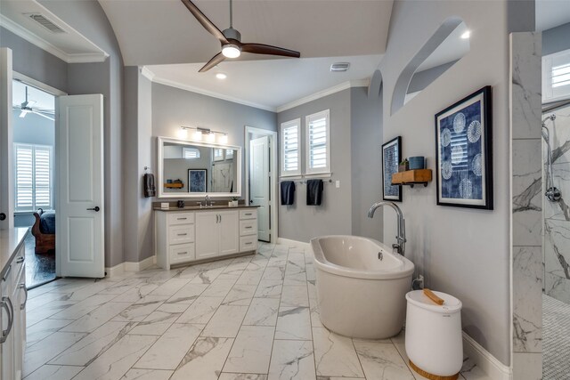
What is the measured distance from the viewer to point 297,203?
516cm

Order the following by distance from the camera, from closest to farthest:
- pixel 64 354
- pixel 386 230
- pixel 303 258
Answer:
1. pixel 64 354
2. pixel 386 230
3. pixel 303 258

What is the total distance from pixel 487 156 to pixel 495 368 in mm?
1208

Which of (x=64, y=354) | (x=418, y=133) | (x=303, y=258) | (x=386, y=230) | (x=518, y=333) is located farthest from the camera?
(x=303, y=258)

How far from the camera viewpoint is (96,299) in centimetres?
266

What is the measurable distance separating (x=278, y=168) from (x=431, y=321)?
4.20 metres

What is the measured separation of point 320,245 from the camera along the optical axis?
2.73m

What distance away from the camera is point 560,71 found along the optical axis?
2.74 metres

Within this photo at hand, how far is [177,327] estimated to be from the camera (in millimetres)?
2119

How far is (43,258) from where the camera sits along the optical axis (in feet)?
14.0

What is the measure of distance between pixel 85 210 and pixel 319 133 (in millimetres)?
3714

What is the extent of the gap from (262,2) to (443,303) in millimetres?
3304

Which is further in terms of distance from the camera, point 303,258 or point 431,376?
point 303,258

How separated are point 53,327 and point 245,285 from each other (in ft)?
5.63

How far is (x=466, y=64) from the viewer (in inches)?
66.4

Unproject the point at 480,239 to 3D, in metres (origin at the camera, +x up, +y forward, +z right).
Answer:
(-0.30, 1.58, 1.19)

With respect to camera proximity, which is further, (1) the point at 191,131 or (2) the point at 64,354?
(1) the point at 191,131

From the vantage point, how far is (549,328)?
6.84 ft

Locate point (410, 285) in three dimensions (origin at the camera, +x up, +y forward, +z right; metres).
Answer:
(-0.68, 1.85, 0.89)

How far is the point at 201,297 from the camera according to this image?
273cm

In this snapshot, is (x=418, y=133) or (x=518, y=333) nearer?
(x=518, y=333)

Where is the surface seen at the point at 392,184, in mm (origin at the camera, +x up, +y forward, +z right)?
(57, 2785, 1149)

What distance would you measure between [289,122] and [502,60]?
4104 mm
